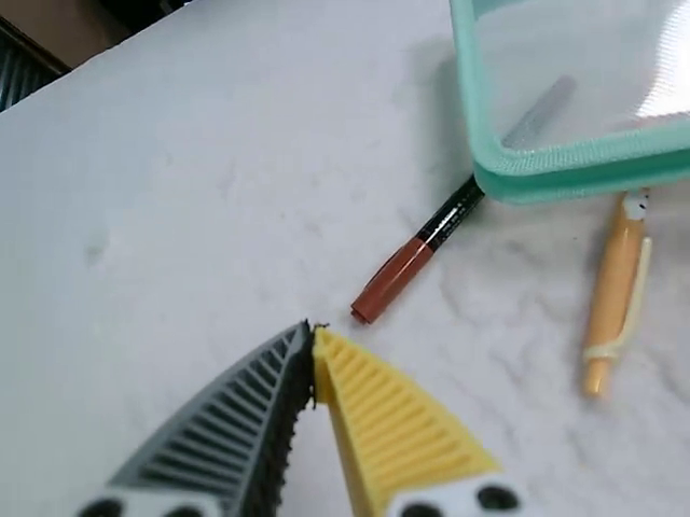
Q1. Quick one: depth of the point at (299, 168) in centimeters? Digits only.
A1. 25.4

Q2. the depth at the point at (616, 200) in centimeters? Digits only.
A2. 18.4

Q3. Can you estimate how far the point at (487, 46) is from the point at (551, 166) in centimeters? Digits only.
A3. 11.6

Q4. How much distance separates the camera from the point at (509, 172) in centimeters? Digits only.
A4. 17.2

